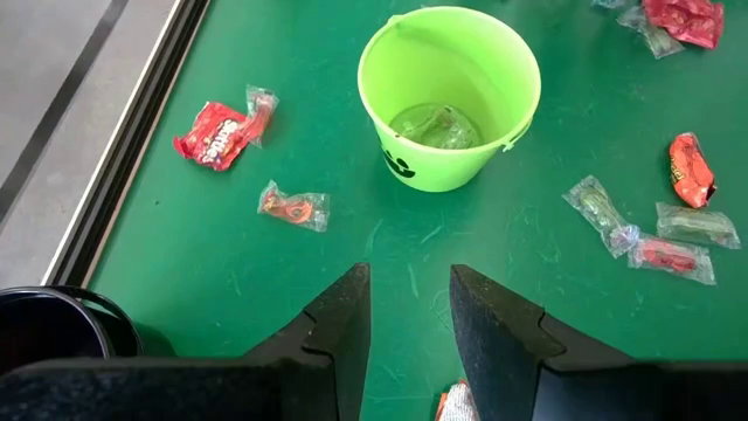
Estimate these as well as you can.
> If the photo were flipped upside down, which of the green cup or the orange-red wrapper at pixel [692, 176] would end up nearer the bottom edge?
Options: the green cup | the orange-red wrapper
the green cup
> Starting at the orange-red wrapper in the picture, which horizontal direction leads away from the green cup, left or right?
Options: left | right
right
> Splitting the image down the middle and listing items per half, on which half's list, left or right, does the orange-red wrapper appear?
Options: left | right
right
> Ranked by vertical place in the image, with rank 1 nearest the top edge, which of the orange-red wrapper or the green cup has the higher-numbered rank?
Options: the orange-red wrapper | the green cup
the orange-red wrapper
